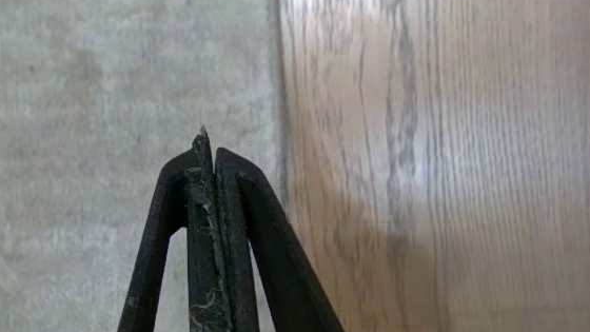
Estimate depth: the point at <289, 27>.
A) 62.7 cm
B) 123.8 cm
A)
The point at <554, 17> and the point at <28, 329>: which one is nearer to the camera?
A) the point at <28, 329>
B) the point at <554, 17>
A)
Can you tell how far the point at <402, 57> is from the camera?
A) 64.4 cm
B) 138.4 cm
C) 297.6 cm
A)
